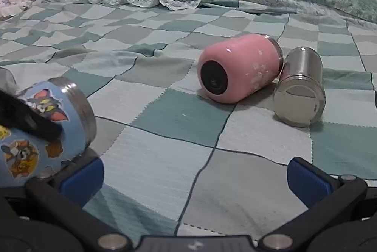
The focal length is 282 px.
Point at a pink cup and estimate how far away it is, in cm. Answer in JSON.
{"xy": [239, 67], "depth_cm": 34.2}
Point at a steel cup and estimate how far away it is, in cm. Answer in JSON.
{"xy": [300, 92], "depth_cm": 30.4}
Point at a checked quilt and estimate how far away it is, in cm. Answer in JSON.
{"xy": [271, 153], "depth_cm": 27.2}
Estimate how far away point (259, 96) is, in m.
0.384
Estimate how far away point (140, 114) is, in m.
0.338
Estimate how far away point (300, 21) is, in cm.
80.1
